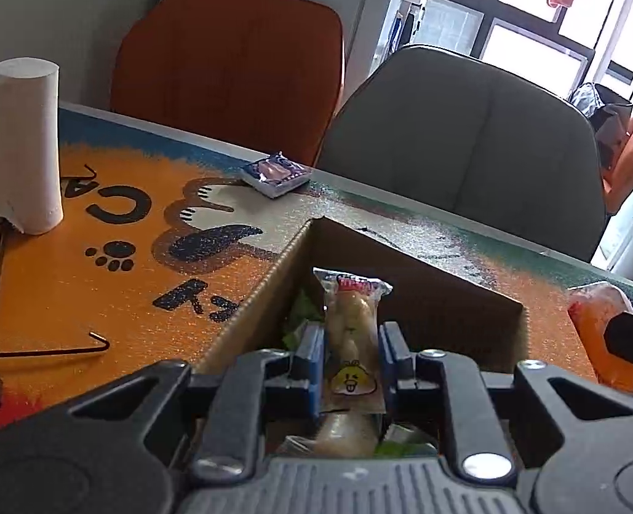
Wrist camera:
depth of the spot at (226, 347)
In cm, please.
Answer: 21.4 cm
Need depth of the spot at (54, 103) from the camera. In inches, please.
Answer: 12.3 in
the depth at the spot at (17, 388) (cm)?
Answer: 24.8 cm
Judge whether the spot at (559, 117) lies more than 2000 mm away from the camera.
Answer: no
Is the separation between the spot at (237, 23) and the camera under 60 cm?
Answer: no
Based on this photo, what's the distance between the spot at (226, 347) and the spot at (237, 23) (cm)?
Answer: 80.8 cm
